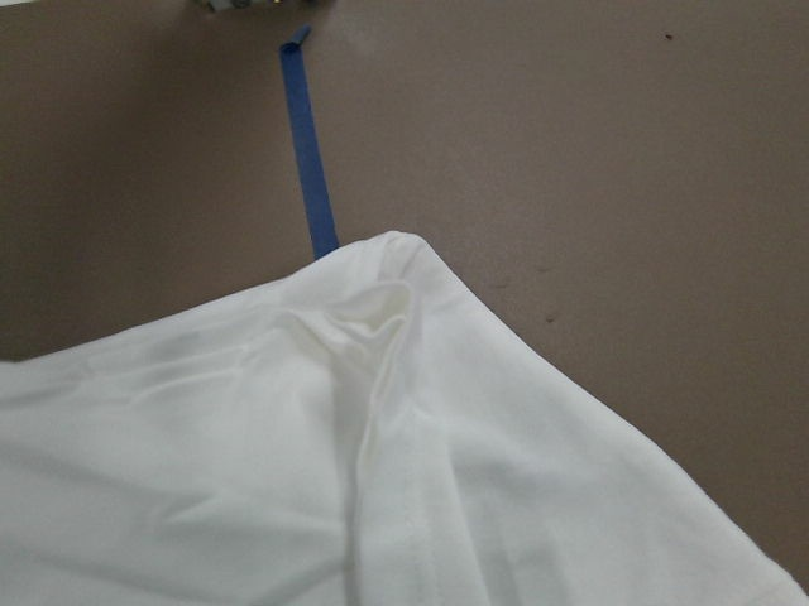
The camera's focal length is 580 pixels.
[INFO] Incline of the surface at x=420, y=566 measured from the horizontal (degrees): 2
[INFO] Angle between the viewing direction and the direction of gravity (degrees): 28
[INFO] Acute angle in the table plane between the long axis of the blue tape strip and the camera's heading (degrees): 14
